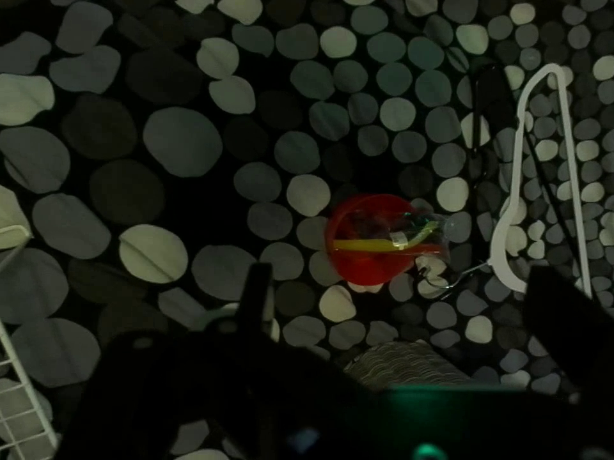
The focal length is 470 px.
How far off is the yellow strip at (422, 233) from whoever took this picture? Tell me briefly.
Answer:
Measured from the camera, the yellow strip at (422, 233) is 0.556 metres away.
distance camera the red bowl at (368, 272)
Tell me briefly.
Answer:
The red bowl at (368, 272) sits 0.597 metres from the camera.
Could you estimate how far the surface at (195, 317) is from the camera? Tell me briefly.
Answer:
Along the camera's viewing axis, the surface at (195, 317) is 0.596 metres out.
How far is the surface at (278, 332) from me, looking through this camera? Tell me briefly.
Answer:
Seen from the camera, the surface at (278, 332) lies at a depth of 0.613 metres.
